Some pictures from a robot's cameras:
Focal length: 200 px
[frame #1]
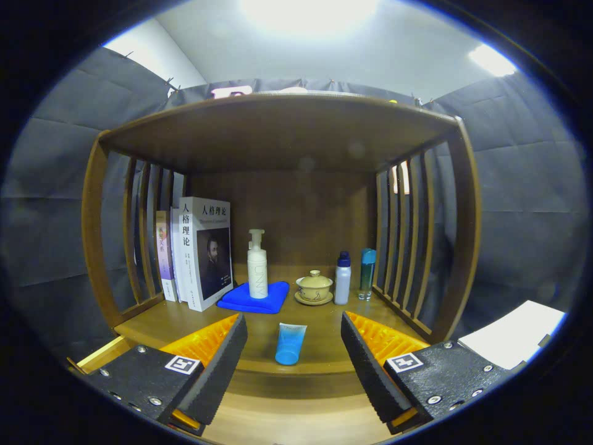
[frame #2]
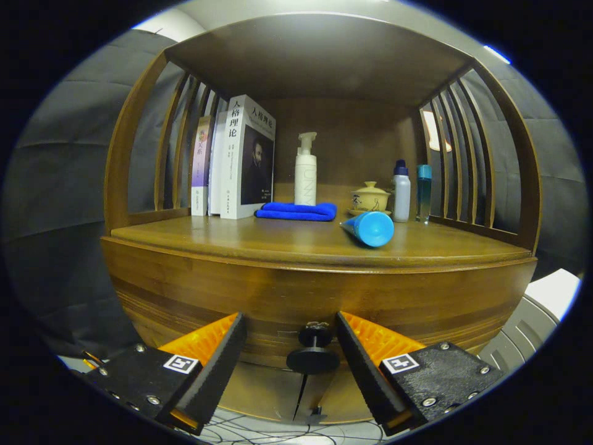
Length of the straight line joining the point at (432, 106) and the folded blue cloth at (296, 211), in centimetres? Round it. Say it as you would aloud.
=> forty-four centimetres
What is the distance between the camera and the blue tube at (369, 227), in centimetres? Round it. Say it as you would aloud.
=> sixteen centimetres
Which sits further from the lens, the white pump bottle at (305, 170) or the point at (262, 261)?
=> the white pump bottle at (305, 170)
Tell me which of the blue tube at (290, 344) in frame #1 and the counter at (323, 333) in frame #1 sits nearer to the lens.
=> the blue tube
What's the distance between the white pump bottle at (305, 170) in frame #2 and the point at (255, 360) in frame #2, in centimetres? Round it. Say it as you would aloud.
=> thirty-six centimetres
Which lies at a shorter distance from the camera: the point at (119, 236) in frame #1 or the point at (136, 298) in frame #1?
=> the point at (136, 298) in frame #1
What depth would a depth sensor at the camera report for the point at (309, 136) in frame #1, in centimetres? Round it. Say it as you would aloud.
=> thirty centimetres
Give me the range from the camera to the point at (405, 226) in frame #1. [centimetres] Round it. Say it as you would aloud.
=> thirty-six centimetres
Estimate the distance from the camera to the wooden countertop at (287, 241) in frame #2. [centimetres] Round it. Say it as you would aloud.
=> eighteen centimetres
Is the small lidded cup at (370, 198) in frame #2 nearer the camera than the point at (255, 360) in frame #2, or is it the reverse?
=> the point at (255, 360) in frame #2
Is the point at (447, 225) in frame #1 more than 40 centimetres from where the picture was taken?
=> yep
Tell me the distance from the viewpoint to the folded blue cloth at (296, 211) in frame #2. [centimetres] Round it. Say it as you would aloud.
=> thirty-five centimetres
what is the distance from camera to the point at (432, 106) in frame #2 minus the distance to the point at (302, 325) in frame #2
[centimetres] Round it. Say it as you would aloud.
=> eighteen centimetres
